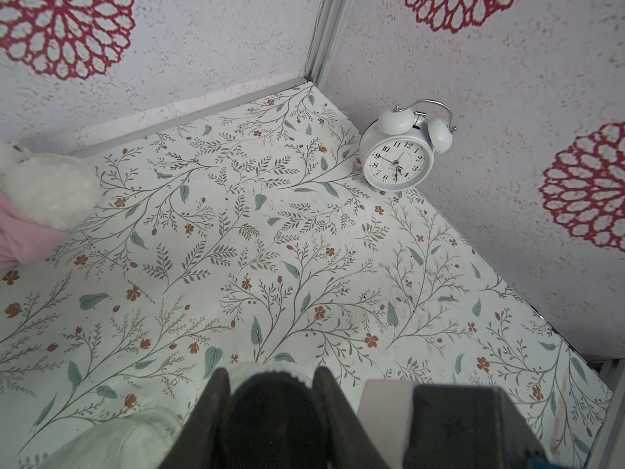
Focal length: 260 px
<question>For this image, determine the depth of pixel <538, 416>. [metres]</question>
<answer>around 0.385 metres</answer>
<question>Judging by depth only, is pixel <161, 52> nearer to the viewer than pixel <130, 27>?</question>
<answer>no</answer>
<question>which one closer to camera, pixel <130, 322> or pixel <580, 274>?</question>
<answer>pixel <130, 322></answer>
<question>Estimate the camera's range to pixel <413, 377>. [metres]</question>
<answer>around 0.355 metres</answer>
